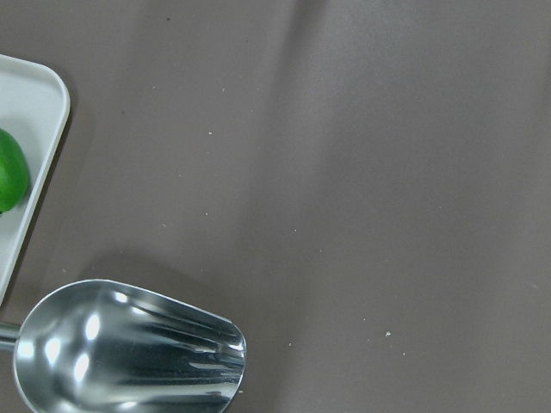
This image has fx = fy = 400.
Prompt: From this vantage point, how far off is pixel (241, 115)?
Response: ~12.3in.

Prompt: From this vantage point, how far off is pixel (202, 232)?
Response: ~12.0in.

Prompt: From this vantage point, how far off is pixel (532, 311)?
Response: ~11.0in.

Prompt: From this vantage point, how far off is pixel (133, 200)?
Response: ~12.3in.

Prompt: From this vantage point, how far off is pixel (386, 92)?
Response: ~12.1in.

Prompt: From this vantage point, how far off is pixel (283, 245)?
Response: ~11.8in.

